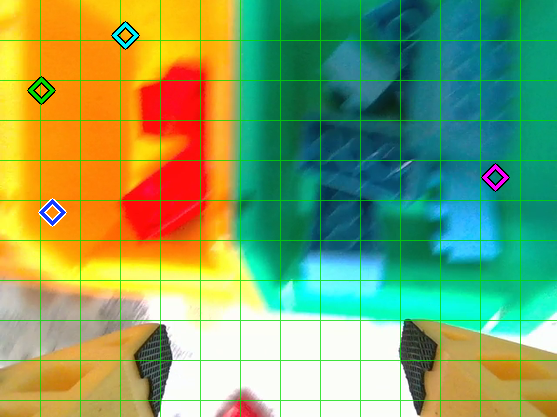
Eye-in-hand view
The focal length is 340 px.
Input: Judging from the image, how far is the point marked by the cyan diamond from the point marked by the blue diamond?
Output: 12.2 centimeters
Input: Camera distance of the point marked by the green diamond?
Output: 16.7 centimeters
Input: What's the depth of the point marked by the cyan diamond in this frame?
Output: 21.7 centimeters
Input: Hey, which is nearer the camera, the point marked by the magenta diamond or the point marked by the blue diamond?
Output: The point marked by the magenta diamond
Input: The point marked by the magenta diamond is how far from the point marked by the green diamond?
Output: 21.9 centimeters
